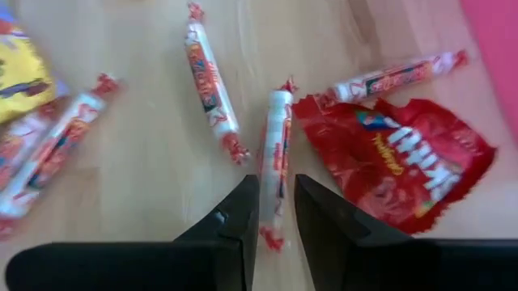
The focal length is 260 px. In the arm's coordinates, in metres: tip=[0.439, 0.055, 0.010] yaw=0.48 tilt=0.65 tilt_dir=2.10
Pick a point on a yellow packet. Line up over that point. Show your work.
Yellow packet: at (27, 83)
Going straight down, the gripper lands at: (282, 190)
Gap right in the picture ≈ -0.120 m
Gap up in the picture ≈ 0.049 m
Picture right, in the arm's axes = (cos(yaw), sin(yaw)) = (cos(0.48), sin(0.48)) = (0.887, 0.462)
Picture up, in the arm's axes = (-sin(yaw), cos(yaw)) = (-0.462, 0.887)
Move = gap right * picture right + gap up * picture up = -0.120 * (0.887, 0.462) + 0.049 * (-0.462, 0.887) = (-0.129, -0.012) m
New position = tip + move = (0.439, 0.055) + (-0.129, -0.012) = (0.310, 0.043) m
Length of the move = sqrt((-0.129)^2 + (-0.012)^2) = 0.130 m
Lined up before moving (within 0.02 m)? 0.130 >= 0.02, so no
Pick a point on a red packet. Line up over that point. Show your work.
Red packet: at (407, 158)
Going straight down, the gripper lands at: (282, 190)
Gap right in the picture ≈ 0.053 m
Gap up in the picture ≈ 0.012 m
Picture right, in the arm's axes = (cos(yaw), sin(yaw)) = (cos(0.48), sin(0.48)) = (0.887, 0.462)
Picture up, in the arm's axes = (-sin(yaw), cos(yaw)) = (-0.462, 0.887)
Move = gap right * picture right + gap up * picture up = 0.053 * (0.887, 0.462) + 0.012 * (-0.462, 0.887) = (0.041, 0.035) m
New position = tip + move = (0.439, 0.055) + (0.041, 0.035) = (0.480, 0.090) m
Length of the move = sqrt(0.041^2 + 0.035^2) = 0.054 m
Lined up before moving (within 0.02 m)? 0.054 >= 0.02, so no
